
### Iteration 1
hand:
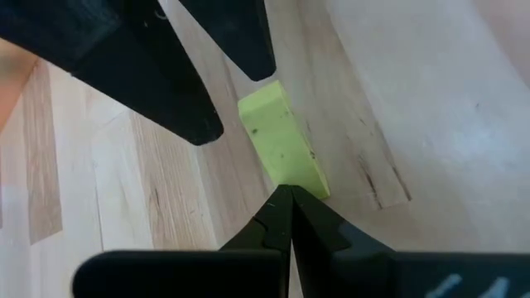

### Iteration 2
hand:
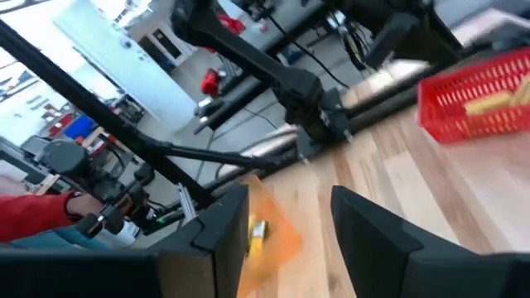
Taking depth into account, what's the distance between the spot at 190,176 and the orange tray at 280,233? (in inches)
Close to 13.5 in.
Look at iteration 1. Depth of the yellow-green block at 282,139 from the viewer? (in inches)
It's about 4.0 in away.
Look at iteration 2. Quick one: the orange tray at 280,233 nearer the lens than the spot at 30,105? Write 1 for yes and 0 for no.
1
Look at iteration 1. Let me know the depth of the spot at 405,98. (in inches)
That's 4.2 in.
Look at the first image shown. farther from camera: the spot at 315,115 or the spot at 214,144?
The spot at 214,144 is further.
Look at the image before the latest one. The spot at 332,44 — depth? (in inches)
Its depth is about 4.8 in.
